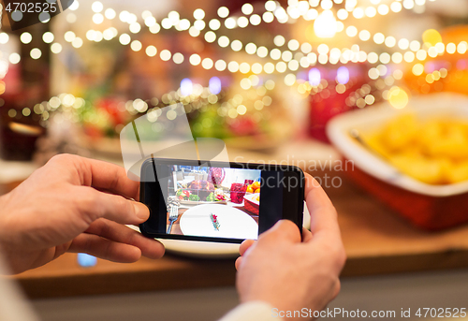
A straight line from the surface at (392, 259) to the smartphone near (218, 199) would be 217 millimetres long.
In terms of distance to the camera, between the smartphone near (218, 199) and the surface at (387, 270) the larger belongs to the surface at (387, 270).
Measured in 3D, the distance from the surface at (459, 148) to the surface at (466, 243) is 105 millimetres.
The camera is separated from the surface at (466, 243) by 387 millimetres.
